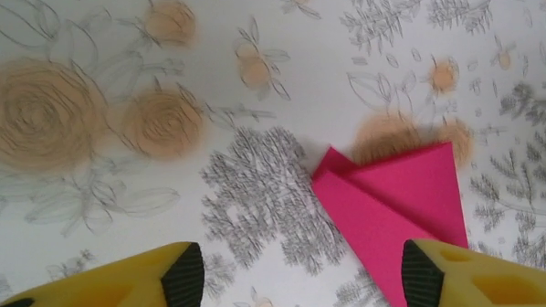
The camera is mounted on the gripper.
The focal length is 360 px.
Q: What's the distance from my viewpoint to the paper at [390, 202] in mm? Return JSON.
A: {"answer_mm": 158}
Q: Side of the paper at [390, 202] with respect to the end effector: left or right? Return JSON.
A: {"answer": "right"}
